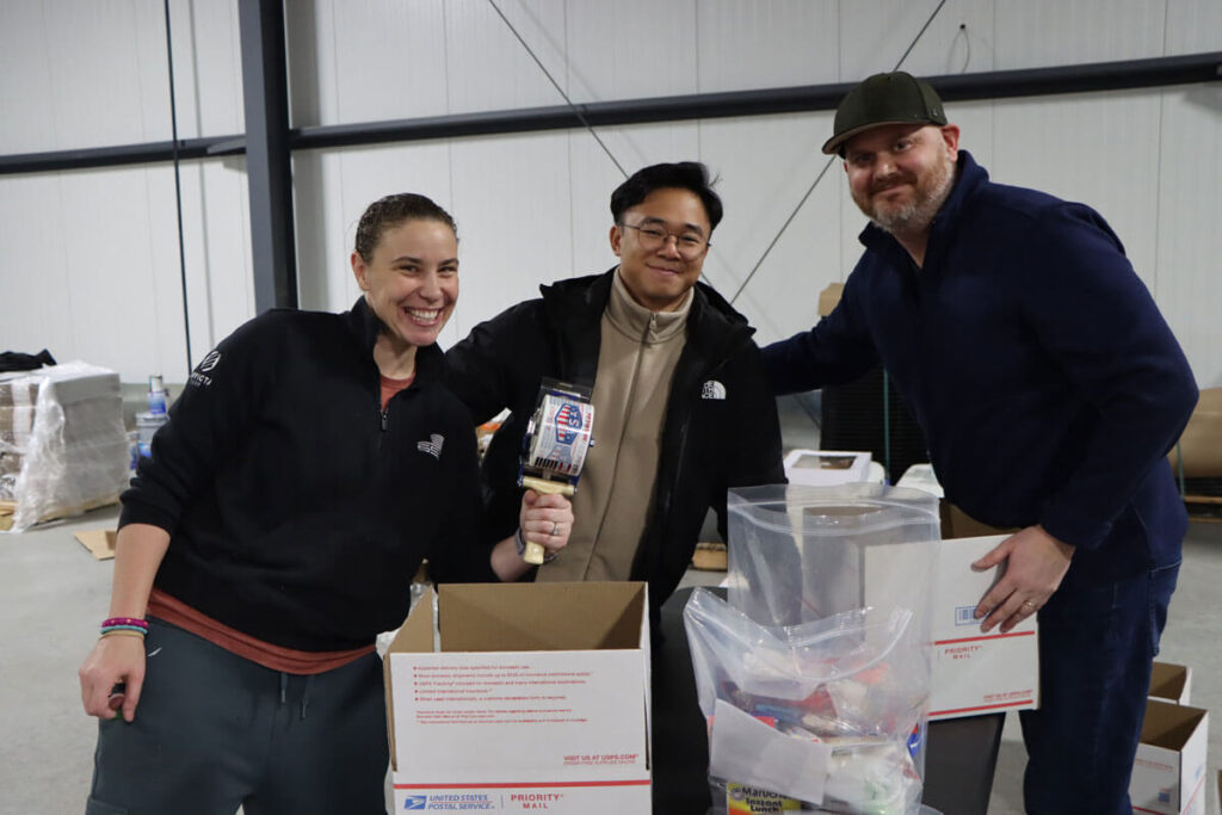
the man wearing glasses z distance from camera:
2.12 metres.
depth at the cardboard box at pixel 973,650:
1.74 metres.
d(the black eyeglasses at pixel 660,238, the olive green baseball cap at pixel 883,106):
0.41 metres.
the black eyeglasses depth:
2.04 metres.
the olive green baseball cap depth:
1.83 metres.
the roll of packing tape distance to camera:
1.63 metres.
